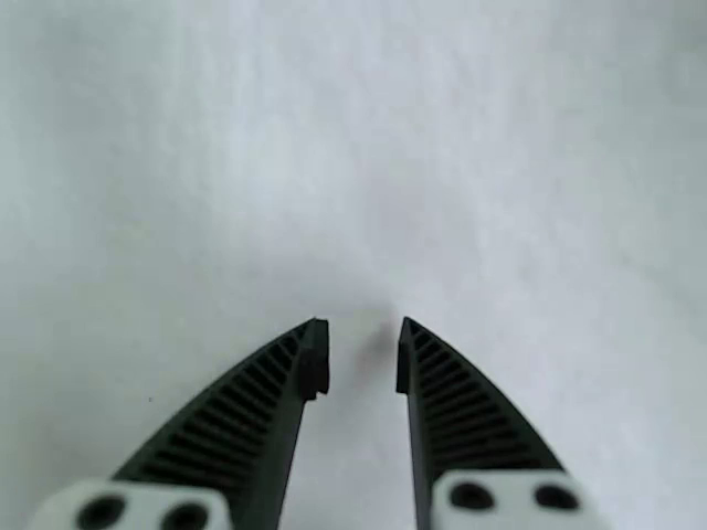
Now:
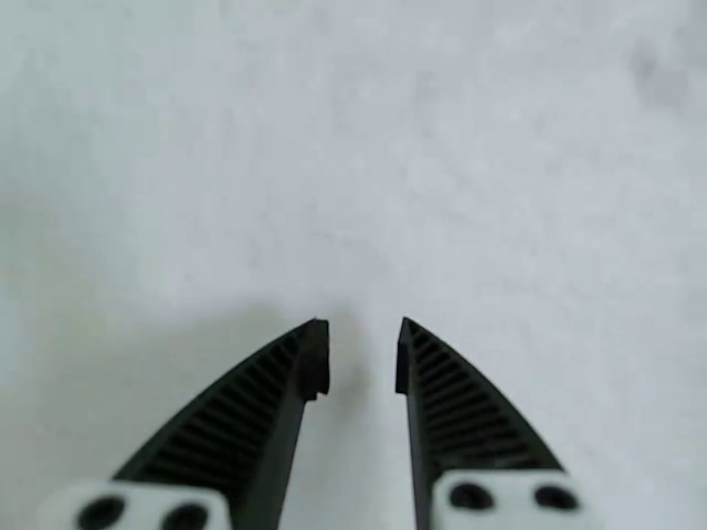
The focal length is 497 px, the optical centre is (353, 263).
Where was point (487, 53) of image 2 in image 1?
out of view
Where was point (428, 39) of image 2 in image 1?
out of view
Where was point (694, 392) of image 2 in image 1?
out of view
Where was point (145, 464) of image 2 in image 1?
on the gripper
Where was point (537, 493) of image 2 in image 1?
on the gripper
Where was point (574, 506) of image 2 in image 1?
on the gripper
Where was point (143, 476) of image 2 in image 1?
on the gripper
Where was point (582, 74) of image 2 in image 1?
out of view
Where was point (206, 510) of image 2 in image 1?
on the gripper
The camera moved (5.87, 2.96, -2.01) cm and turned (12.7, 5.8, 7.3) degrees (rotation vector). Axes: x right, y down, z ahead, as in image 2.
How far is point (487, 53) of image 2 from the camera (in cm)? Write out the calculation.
Match in image 1: out of view, so can't triangulate
Depth by eye ≈ 15.0 cm
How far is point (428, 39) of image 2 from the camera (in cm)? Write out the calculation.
Match in image 1: out of view, so can't triangulate
Depth by eye ≈ 15.2 cm
